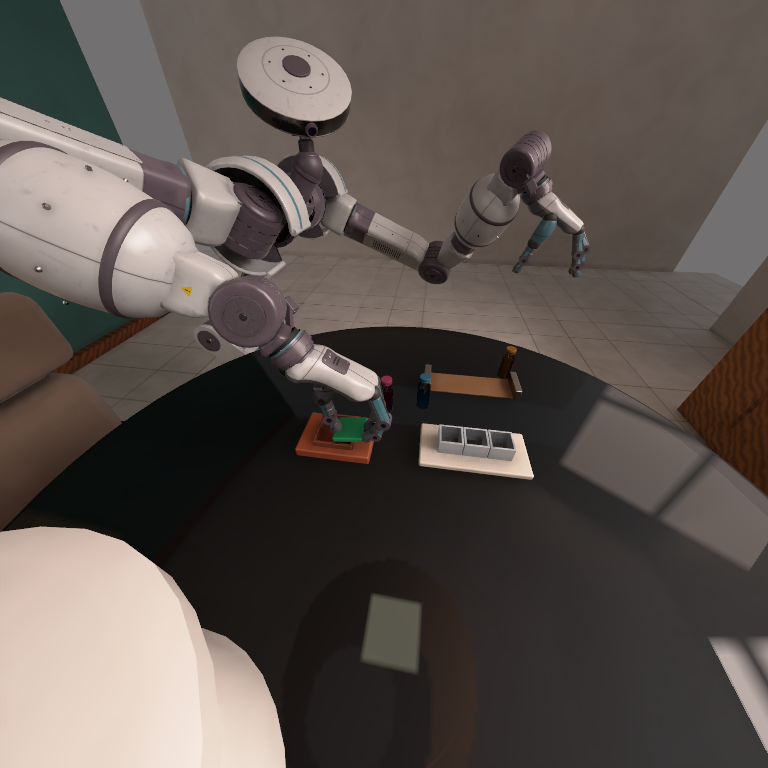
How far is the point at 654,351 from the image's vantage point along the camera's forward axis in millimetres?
2230

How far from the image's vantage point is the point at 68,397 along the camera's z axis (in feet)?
4.081

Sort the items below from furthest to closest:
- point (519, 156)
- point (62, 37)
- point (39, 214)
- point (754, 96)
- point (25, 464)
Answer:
1. point (754, 96)
2. point (62, 37)
3. point (25, 464)
4. point (519, 156)
5. point (39, 214)

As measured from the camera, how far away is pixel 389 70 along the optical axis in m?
2.870

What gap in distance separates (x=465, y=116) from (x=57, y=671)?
4177 mm

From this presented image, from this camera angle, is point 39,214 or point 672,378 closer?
point 39,214

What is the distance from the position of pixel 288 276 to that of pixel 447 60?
260.1cm

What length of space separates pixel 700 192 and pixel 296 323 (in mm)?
4435

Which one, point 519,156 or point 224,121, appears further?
point 224,121

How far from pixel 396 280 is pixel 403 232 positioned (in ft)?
8.118

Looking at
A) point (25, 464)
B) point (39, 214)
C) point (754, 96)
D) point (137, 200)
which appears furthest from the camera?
point (754, 96)

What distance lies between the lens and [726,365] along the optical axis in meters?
1.481

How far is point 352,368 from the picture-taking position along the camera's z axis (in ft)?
1.415

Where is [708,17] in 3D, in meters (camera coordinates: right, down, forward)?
(2.685, -3.033, 2.412)

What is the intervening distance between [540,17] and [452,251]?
3.395m

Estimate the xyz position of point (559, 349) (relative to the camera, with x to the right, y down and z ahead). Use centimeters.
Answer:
(135.5, -26.6, 225.1)

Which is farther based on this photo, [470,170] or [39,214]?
[470,170]

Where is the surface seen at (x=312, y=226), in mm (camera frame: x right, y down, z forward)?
(-220, -485, 897)

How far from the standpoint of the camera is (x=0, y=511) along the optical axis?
1059 millimetres

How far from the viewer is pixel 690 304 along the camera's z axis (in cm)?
288.5

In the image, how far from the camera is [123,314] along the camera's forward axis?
1.062 ft

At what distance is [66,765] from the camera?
100 millimetres

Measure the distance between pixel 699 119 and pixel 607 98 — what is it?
89.7cm
